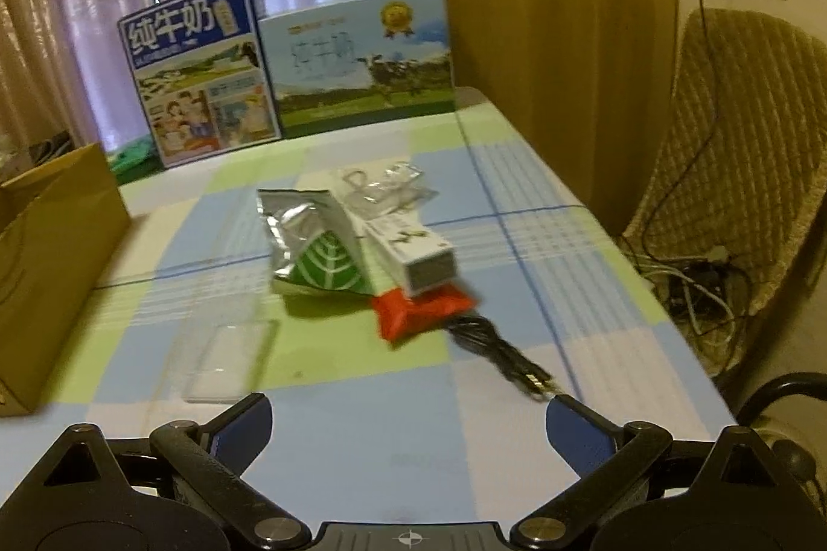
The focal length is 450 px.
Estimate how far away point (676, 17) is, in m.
0.692
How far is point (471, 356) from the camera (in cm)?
29.5
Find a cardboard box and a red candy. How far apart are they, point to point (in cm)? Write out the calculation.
Cardboard box: pixel (36, 269), depth ≈ 32.4 cm
Red candy: pixel (402, 315), depth ≈ 30.8 cm
Gap in the image plane ≈ 35.5 cm
Depth gap = 32.4 - 30.8 = 1.6 cm
Straight-line distance = √(gap in the image plane² + depth gap²) = √(35.5² + 1.6²) = 35.5 cm
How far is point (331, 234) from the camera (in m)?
0.366
